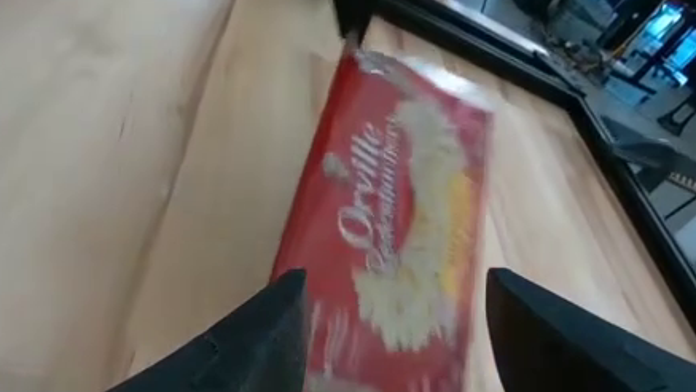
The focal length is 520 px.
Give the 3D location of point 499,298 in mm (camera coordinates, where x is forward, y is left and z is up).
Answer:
(99, -29, -20)

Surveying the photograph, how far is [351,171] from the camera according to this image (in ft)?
0.687

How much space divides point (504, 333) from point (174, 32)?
0.300 m

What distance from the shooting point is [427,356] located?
0.195 meters

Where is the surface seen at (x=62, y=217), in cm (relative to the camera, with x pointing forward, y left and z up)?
(20.4, 11.2, -0.9)

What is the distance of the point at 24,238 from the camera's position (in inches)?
7.51

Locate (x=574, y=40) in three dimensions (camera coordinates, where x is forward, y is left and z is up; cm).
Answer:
(449.6, -198.8, 136.3)

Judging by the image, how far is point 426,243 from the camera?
0.214 meters

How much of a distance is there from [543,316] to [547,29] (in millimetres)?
4894

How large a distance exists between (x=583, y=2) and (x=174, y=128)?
4.986m

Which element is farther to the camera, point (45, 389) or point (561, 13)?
point (561, 13)

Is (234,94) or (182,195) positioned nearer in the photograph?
(182,195)

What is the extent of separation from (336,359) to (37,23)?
238 millimetres

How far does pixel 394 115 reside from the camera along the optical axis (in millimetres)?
231

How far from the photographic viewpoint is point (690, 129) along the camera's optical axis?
435.8cm

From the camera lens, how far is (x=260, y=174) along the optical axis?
0.902 feet

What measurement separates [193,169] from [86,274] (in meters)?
0.079

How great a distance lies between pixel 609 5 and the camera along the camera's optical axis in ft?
14.162

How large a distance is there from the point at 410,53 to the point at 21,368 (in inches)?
16.21

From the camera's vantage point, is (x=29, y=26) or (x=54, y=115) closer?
(x=54, y=115)

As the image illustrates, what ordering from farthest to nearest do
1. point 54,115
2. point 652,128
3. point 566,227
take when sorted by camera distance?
point 652,128 > point 566,227 > point 54,115

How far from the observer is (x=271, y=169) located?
28.2 centimetres

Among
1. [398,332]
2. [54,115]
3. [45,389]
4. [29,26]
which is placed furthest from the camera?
[29,26]
